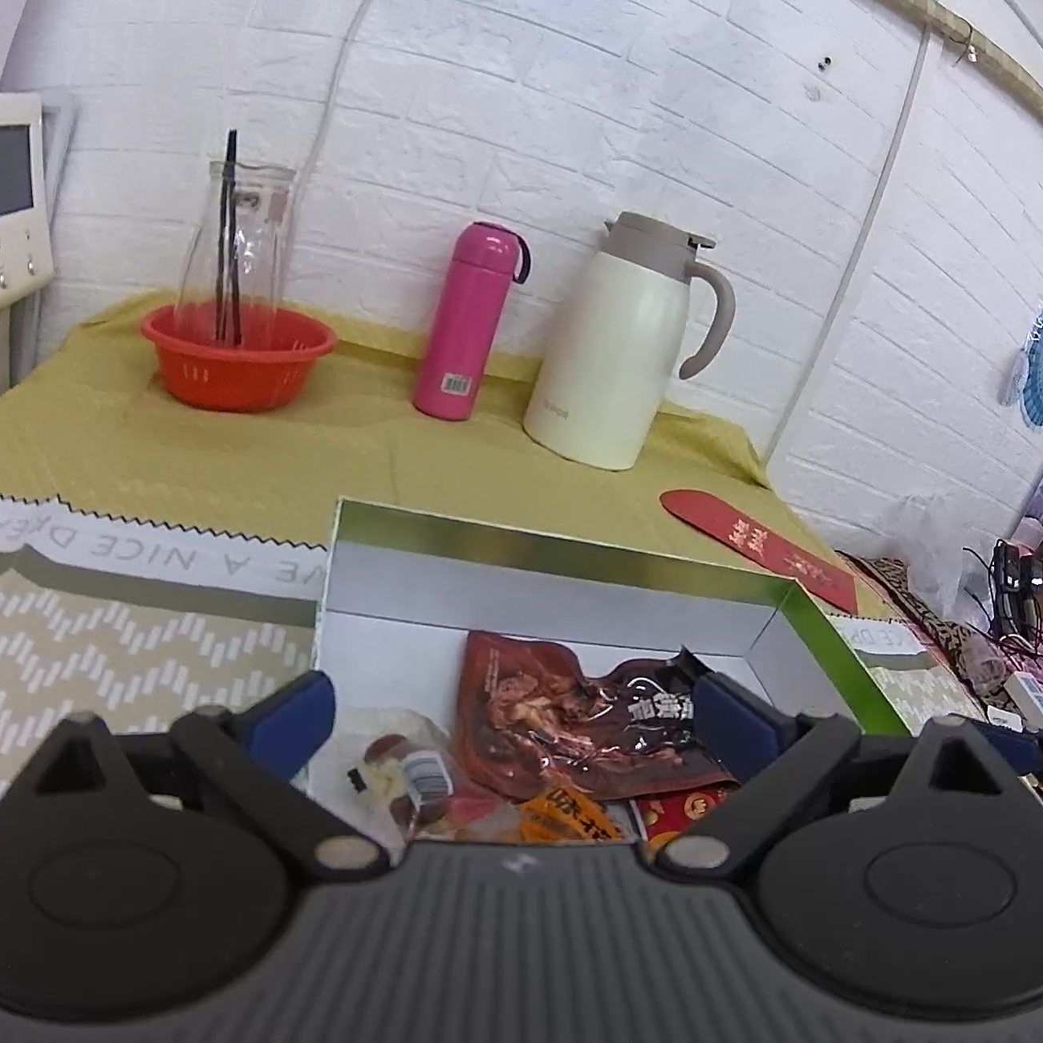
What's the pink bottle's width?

6.2 centimetres.

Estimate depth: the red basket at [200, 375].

42.1 centimetres.

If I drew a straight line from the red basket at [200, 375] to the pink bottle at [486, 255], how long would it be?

28.2 centimetres.

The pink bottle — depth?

52.3 centimetres.

